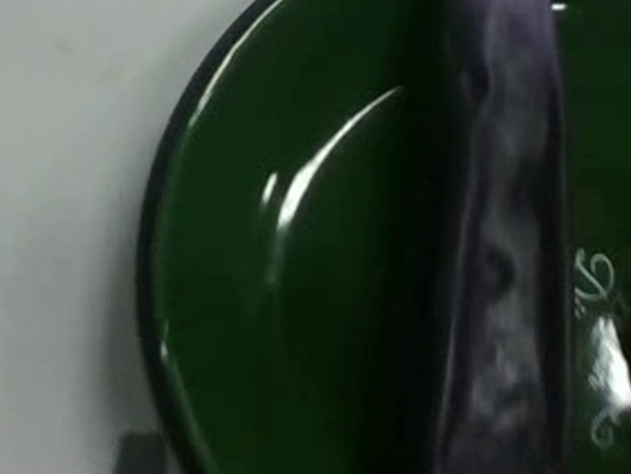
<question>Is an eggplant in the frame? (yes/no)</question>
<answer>Yes.</answer>
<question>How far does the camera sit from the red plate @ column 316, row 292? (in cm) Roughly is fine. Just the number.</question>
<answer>Not in frame.</answer>
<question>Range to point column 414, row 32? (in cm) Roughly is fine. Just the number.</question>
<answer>37</answer>
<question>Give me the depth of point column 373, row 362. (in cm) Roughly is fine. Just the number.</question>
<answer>35</answer>
